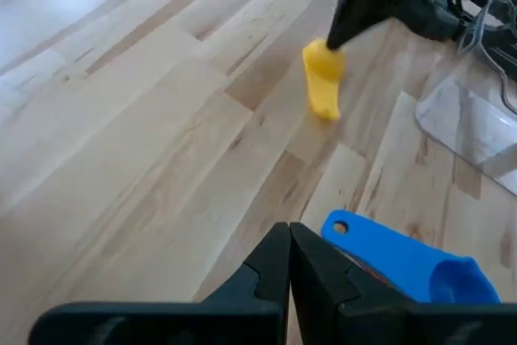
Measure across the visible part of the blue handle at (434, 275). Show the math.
True size ≈ 13.2 cm
Edge pixels: (322, 233), (499, 300)
Size in the image = √((499 − 322)² + (300 − 233)²) = 189 px
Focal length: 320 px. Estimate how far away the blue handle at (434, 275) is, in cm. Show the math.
Distance from the camera = focal length × true size ÷ size in the image = 320 × 13.2 ÷ 189 = 22.3 cm
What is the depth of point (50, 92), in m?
0.261
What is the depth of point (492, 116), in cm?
46.8
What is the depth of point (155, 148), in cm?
26.9
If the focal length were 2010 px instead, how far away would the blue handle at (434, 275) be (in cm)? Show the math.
Distance from the camera = focal length × true size ÷ size in the image = 2010 × 13.2 ÷ 189 = 140.4 cm
